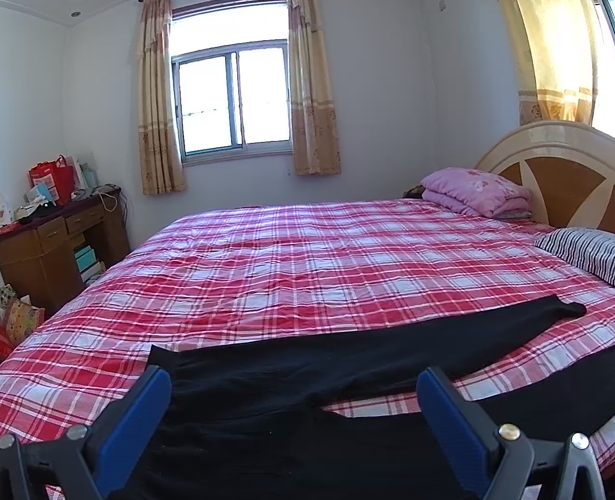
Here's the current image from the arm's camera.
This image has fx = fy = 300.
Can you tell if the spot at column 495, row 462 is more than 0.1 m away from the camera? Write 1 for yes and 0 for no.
0
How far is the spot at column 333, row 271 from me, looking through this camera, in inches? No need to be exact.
Roughly 27 in.
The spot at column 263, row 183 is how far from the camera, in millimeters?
Roughly 2255 mm.
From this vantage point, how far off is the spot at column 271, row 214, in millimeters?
Somewhere near 1341 mm.
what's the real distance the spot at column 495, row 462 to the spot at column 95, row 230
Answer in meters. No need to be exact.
Close to 2.46 m.
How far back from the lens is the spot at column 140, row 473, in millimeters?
Roughly 198 mm from the viewpoint.
